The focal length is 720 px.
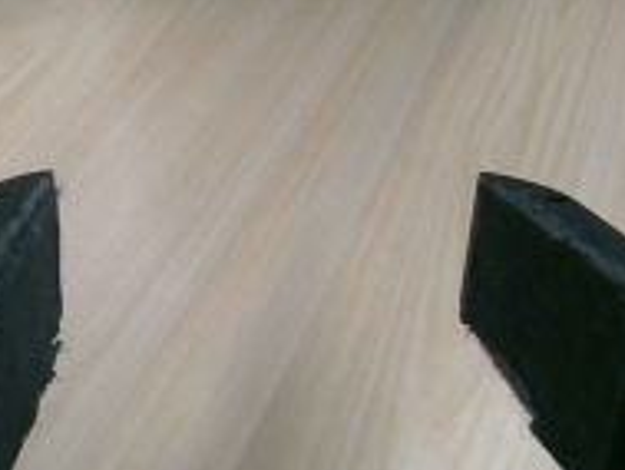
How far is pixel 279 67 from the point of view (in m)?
0.255

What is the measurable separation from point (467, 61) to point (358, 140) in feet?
0.217

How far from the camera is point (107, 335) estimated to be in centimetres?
18.1

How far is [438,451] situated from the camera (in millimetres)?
183

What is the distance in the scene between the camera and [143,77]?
0.783ft

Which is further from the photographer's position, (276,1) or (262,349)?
(276,1)

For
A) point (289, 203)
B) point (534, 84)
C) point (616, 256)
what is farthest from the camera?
point (534, 84)

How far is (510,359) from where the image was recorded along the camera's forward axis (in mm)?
99

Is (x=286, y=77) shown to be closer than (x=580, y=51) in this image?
Yes

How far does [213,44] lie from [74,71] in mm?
52

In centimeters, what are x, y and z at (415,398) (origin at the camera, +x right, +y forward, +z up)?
(2.5, 19.0, -4.1)

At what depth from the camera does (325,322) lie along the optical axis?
198mm

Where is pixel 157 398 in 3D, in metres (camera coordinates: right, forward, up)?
(-0.038, 0.174, -0.040)

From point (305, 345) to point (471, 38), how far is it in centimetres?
15.5

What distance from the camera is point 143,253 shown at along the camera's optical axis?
0.197 meters

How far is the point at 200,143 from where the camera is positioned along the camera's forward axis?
22.6 cm

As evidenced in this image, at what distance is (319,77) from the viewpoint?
10.07 inches

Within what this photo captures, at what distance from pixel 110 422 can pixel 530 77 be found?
0.198 meters

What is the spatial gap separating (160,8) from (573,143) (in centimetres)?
15.5

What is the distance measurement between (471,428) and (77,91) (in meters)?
0.156

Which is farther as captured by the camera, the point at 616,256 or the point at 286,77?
the point at 286,77

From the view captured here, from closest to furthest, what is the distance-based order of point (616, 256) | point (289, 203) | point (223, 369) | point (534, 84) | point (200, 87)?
point (616, 256)
point (223, 369)
point (289, 203)
point (200, 87)
point (534, 84)

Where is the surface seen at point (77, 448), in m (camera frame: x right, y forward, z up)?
(-0.054, 0.163, -0.049)
